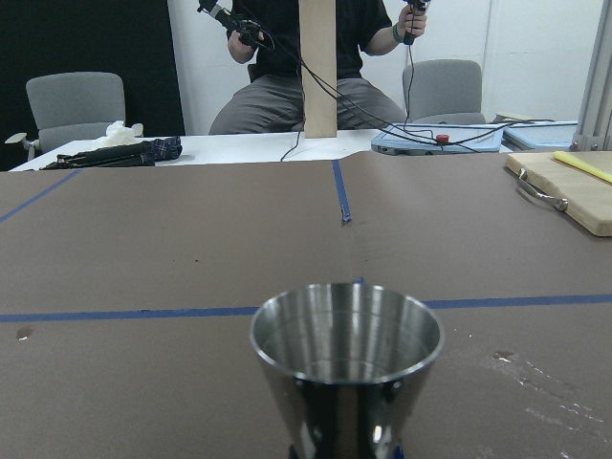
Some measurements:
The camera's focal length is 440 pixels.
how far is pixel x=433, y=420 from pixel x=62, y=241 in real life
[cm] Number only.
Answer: 41
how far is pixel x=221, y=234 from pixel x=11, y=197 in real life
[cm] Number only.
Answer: 35
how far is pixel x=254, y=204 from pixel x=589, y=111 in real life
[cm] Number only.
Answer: 50
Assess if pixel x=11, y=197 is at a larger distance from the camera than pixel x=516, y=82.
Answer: No
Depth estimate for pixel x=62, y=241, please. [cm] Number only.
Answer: 46
